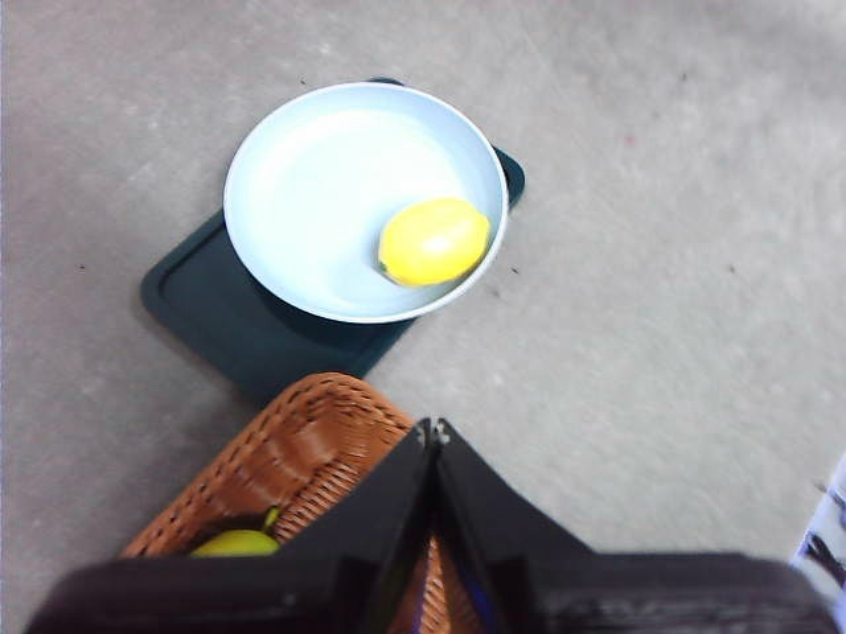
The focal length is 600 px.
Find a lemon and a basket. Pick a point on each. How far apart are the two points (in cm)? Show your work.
Lemon: at (432, 241), depth ≈ 39.3 cm
Basket: at (324, 432), depth ≈ 36.5 cm
Gap across the image ≈ 13.7 cm
Depth gap = 39.3 - 36.5 = 2.8 cm
Straight-line distance = √(gap across the image² + depth gap²) = √(13.7² + 2.8²) = 14.0 cm
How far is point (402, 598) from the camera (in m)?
0.092
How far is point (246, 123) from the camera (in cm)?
49.4
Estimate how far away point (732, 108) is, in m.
0.521
